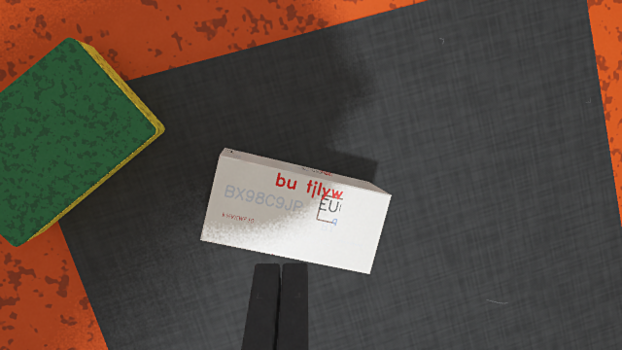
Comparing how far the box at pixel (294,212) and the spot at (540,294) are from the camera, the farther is the spot at (540,294).
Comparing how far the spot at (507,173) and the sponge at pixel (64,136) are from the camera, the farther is the spot at (507,173).
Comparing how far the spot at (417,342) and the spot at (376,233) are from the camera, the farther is the spot at (417,342).
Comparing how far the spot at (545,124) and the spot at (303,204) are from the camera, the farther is the spot at (545,124).
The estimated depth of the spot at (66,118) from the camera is 0.236 m.
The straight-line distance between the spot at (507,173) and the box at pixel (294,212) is 0.163 m.
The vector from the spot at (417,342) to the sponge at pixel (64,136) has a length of 0.265 m.
